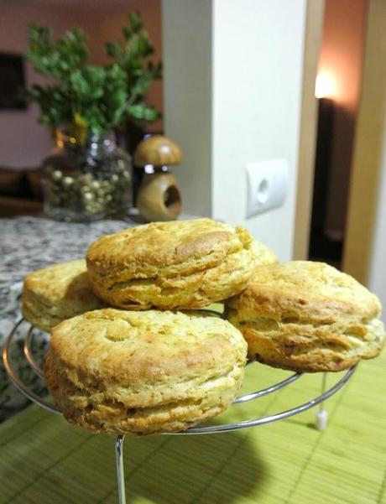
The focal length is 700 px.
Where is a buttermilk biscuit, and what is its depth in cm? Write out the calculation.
Position in the image: (143, 369)
Endpoints: (44, 372), (242, 366)
Apparent span = sqrt((242 - 44)^2 + (372 - 366)^2) = 198 px
Physical span: about 7.2 cm
Distance from the camera = focal length * physical span / apparent span = 700 * 7.2 / 198 = 25.5 cm
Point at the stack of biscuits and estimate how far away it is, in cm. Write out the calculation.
Position in the image: (171, 332)
Endpoints: (30, 322), (378, 304)
Apparent span = sqrt((378 - 30)^2 + (322 - 304)^2) = 348 px
Physical span: about 13.7 cm
Distance from the camera = focal length * physical span / apparent span = 700 * 13.7 / 348 = 27.6 cm
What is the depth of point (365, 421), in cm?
33.2
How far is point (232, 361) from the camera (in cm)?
26.0
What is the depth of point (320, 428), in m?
0.330
